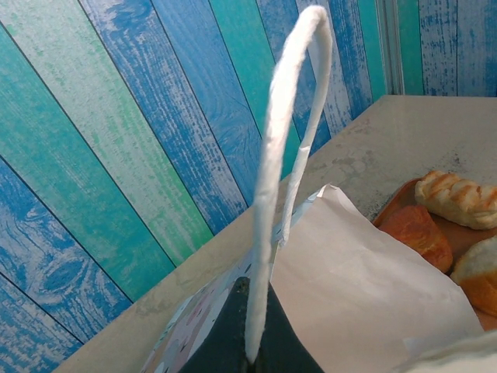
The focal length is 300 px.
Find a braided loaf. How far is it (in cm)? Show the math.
Location: (456, 198)
Edges: (451, 221), (464, 179)
Apparent size = sqrt((464 - 451)^2 + (221 - 179)^2) = 44 px
True size: about 6.0 cm
Depth = focal length * true size / apparent size = 300 * 6.0 / 44 = 40.9 cm
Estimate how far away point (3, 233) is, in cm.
40.6
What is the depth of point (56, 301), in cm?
46.3
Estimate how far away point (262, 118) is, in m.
0.621
